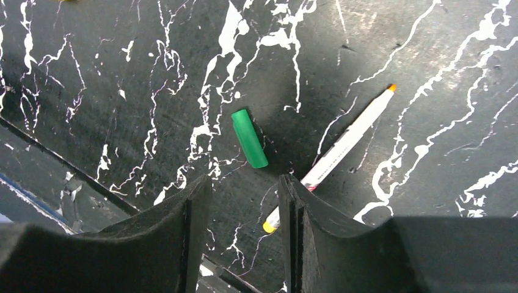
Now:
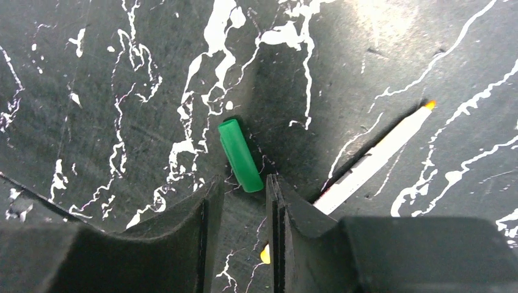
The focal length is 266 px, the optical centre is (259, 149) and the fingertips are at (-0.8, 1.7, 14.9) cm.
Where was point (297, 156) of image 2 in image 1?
[291, 135]
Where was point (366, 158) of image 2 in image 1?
[345, 134]
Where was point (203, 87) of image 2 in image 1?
[217, 81]
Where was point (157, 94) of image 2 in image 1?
[183, 88]
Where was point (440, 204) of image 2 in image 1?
[414, 176]
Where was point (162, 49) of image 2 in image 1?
[188, 53]
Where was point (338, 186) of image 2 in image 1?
[324, 160]
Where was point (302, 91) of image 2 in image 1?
[293, 81]
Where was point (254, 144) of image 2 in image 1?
[257, 127]
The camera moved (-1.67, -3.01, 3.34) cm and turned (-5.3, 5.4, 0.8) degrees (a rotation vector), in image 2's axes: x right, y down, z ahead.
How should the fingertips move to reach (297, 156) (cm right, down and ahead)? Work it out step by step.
Match in image 1: (291, 135)
Lens distortion: small
With the camera's turn undone = (291, 135) rotated by (5.3, -5.4, -0.8) degrees = (266, 110)
Disparity in y = 110 - 156 = -46 px
Pixels from centre = 110 - 149 = -39 px
Depth = (focal length * move down - pixels from centre * move ahead) / disparity = (266 * (-3.01) - (-39) * 3.34) / (-46) = (-800.66 - (-130.26)) / (-46) = -670.4 / (-46) = 14.6 cm
Right of the camera = (x - centre x) * depth / focal length = (297 - 259) * 14.6 / 266 = 2.1 cm
Down from the camera = (y - centre y) * depth / focal length = (156 - 149) * 14.6 / 266 = 0.4 cm
Offset = (right, down, depth) - fingertips = (2.1, 0.4, 14.6) - (-0.8, 1.7, 14.9) = (2.9, -1.3, -0.3) cm
Would closing now pinch that exact spot? maybe
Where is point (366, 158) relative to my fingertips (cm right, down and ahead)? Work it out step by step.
Match in image 1: (345, 134)
Lens distortion: small
With the camera's turn undone = (345, 134) rotated by (5.3, -5.4, -0.8) degrees = (318, 109)
Disparity in y = 109 - 158 = -49 px
Pixels from centre = 109 - 149 = -40 px
Depth = (focal length * move down - pixels from centre * move ahead) / disparity = (266 * (-3.01) - (-40) * 3.34) / (-49) = (-800.66 - (-133.6)) / (-49) = -667.06 / (-49) = 13.6 cm
Right of the camera = (x - centre x) * depth / focal length = (366 - 259) * 13.6 / 266 = 5.5 cm
Down from the camera = (y - centre y) * depth / focal length = (158 - 149) * 13.6 / 266 = 0.5 cm
Offset = (right, down, depth) - fingertips = (5.5, 0.5, 13.6) - (-0.8, 1.7, 14.9) = (6.3, -1.2, -1.3) cm
Would closing now pinch that exact spot? no
